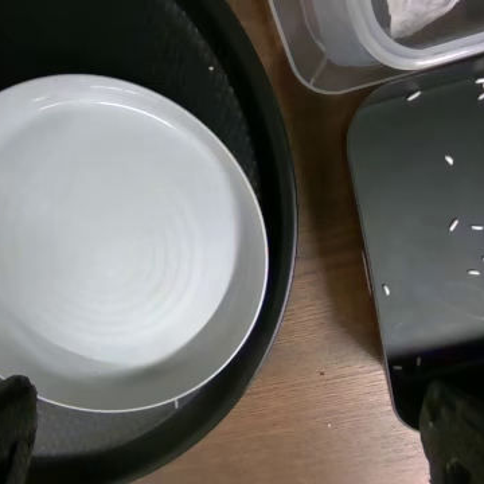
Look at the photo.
Q1. How far is the fingertip position from the plate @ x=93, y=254?
A1. 17.5 cm

